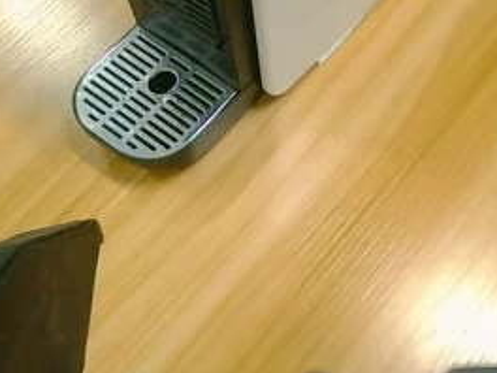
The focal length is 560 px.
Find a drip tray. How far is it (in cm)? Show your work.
Position in the image: (157, 106)
Opposite edges: (92, 68), (216, 139)
Apparent size = √((216 - 92)² + (139 - 68)²) = 143 px
True size ≈ 8.8 cm
Depth = focal length · true size / apparent size = 560 · 8.8 / 143 = 34.5 cm
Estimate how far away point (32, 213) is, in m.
0.338
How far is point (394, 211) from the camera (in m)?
0.342
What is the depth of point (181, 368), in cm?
30.8
